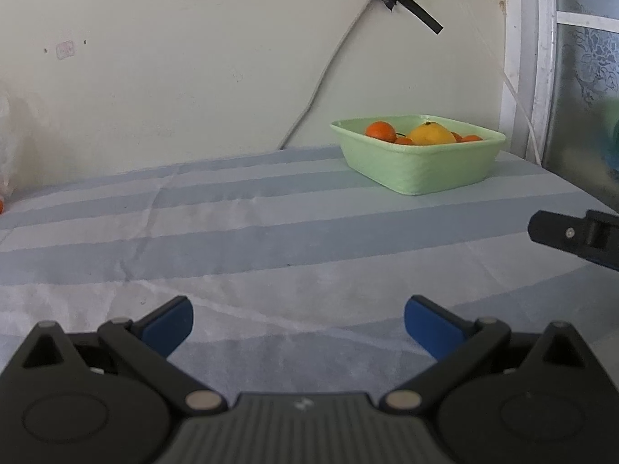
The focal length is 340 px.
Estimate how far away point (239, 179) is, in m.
0.393
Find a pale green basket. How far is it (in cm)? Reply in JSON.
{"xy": [407, 169], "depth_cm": 30.4}
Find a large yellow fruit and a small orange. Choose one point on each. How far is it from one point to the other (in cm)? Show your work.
Large yellow fruit: at (427, 134), depth ≈ 32.7 cm
Small orange: at (381, 130), depth ≈ 32.8 cm
Difference in the image plane ≈ 4.9 cm
Depth difference = 32.8 - 32.7 = 0.1 cm
Straight-line distance = √(difference in the image plane² + depth difference²) = √(4.9² + 0.1²) = 4.9 cm
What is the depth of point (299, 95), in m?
0.487
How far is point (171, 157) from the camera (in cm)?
49.6
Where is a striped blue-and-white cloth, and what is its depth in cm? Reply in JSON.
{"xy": [298, 261], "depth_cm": 23.8}
